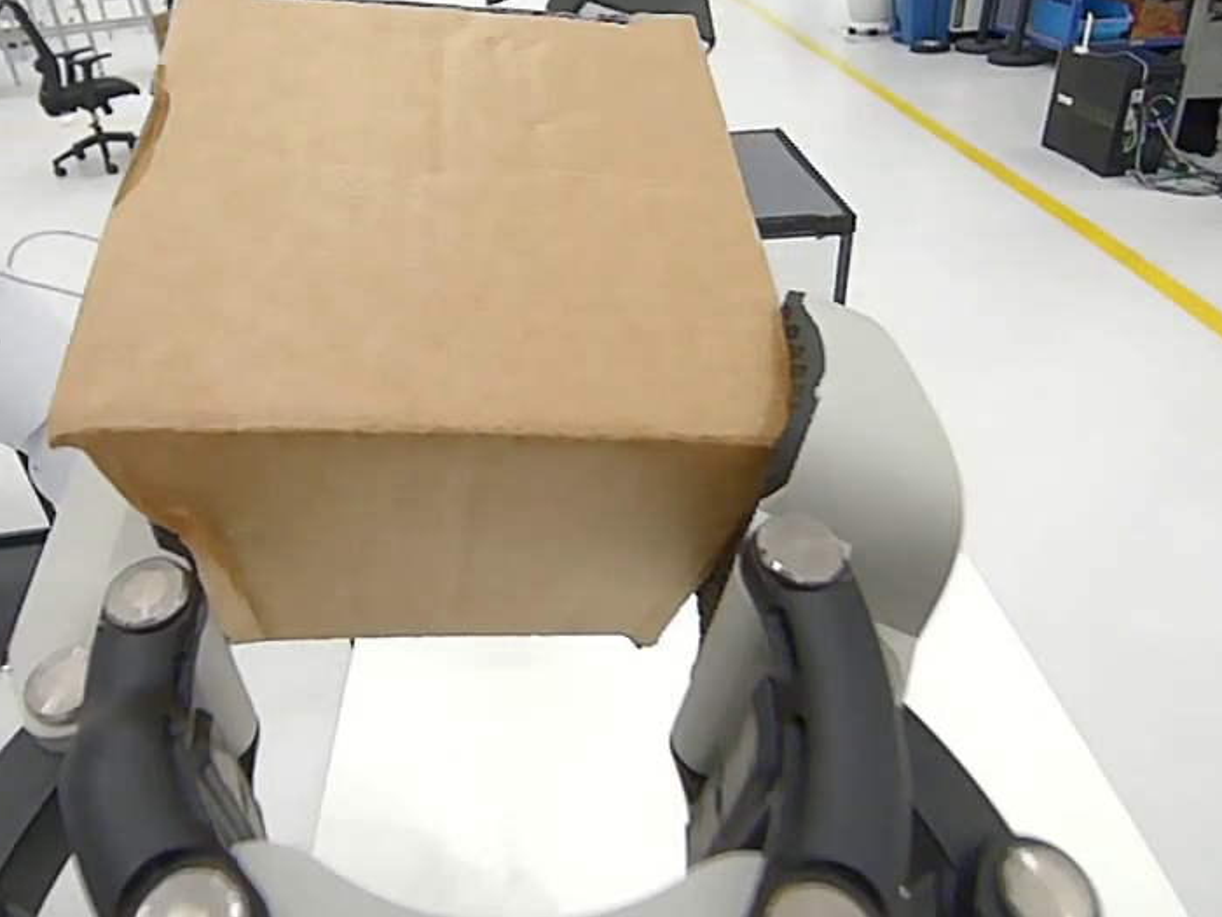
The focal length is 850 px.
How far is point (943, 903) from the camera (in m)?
0.07
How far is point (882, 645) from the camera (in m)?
0.08
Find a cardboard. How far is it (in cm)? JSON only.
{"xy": [430, 339], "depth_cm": 9.4}
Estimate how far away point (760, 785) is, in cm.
7.7
